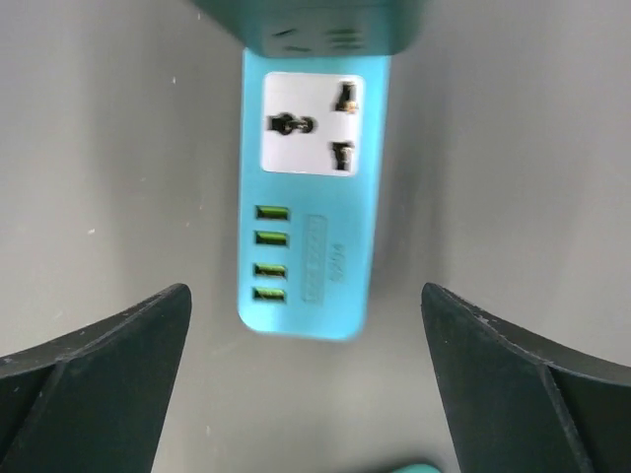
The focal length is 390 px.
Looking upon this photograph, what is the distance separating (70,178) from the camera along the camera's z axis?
18.1cm

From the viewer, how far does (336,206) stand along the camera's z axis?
0.455 feet

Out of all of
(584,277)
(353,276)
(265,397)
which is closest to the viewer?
(353,276)

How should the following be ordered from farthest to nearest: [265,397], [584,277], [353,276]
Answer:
1. [265,397]
2. [584,277]
3. [353,276]

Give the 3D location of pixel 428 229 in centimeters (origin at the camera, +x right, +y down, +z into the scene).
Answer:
(4.9, -0.5, 16.7)

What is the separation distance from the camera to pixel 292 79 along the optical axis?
0.434 ft

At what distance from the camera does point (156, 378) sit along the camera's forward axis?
0.12 meters

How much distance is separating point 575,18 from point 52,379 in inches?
7.84

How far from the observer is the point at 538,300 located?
16.7cm

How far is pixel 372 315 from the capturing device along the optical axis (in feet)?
0.58

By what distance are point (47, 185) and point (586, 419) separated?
0.22 m

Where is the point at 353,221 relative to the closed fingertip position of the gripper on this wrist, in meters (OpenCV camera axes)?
(0.017, -0.027, -0.010)

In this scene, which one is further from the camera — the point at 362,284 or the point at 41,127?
the point at 41,127

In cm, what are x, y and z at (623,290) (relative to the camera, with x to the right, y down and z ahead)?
(13.1, 2.1, 16.2)

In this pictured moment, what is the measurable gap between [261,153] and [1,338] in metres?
0.18

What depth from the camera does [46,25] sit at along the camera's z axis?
169 mm

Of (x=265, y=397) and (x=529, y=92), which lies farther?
(x=265, y=397)

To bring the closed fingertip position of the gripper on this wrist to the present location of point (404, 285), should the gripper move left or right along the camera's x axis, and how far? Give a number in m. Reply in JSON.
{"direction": "right", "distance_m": 0.043}

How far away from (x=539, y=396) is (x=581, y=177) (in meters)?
0.12

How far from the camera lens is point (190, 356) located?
0.624 feet

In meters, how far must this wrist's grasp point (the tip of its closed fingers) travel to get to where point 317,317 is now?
0.01

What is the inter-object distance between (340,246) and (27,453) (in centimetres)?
10.2

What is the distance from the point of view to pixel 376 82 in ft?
0.43

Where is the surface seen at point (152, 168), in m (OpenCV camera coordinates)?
(-0.074, -0.032, 0.175)

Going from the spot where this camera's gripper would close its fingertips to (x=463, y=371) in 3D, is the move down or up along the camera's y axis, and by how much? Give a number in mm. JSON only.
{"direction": "down", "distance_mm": 17}

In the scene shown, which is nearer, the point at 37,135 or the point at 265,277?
the point at 265,277

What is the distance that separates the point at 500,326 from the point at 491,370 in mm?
13
